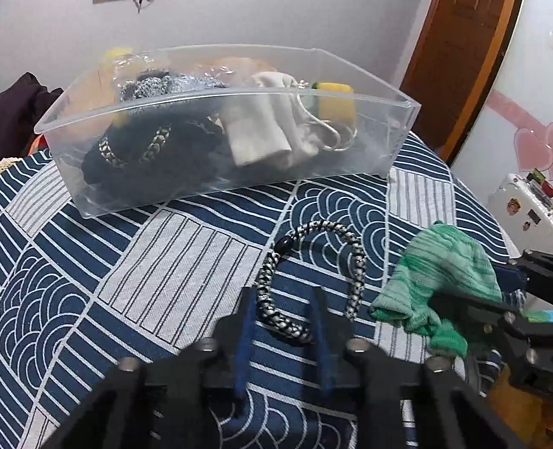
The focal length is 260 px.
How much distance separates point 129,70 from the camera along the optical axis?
199 millimetres

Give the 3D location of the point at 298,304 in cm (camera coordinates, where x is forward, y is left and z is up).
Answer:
(13.0, -1.1, -4.1)

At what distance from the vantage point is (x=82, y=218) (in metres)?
0.140

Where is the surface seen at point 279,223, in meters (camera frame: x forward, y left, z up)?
(0.165, -0.002, 0.001)

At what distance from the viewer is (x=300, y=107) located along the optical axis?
14.2 cm

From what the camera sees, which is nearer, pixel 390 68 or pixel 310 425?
pixel 310 425

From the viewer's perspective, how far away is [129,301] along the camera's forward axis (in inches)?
4.56

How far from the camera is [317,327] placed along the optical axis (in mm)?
96

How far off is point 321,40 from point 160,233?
181.5cm

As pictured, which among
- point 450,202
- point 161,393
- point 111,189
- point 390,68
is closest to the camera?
point 161,393

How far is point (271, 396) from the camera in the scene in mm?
98

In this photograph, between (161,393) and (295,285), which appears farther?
(295,285)

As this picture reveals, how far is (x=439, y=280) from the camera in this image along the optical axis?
4.75 inches

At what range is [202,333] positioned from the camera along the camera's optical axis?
113mm

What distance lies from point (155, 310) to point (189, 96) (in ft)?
0.349

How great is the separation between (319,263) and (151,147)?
0.377 ft

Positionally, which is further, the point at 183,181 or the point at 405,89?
the point at 405,89

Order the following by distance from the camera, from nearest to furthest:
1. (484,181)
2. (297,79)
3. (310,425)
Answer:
(310,425)
(297,79)
(484,181)

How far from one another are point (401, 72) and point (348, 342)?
2467mm

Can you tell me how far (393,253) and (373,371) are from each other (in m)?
0.111

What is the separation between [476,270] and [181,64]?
304mm

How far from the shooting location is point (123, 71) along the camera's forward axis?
0.643ft

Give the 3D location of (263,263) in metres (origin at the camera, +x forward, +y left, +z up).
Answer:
(0.144, 0.007, -0.021)
